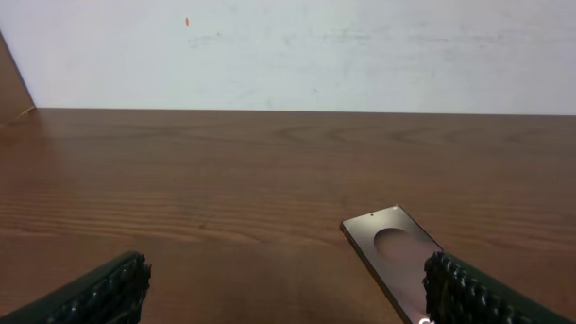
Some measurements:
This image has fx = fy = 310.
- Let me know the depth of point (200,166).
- 44.5 cm
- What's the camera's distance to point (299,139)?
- 51.5 cm
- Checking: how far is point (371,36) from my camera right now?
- 53.5 cm
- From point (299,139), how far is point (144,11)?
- 34.9 cm
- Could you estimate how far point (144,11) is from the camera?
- 52.6 cm
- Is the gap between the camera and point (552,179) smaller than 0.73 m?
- yes
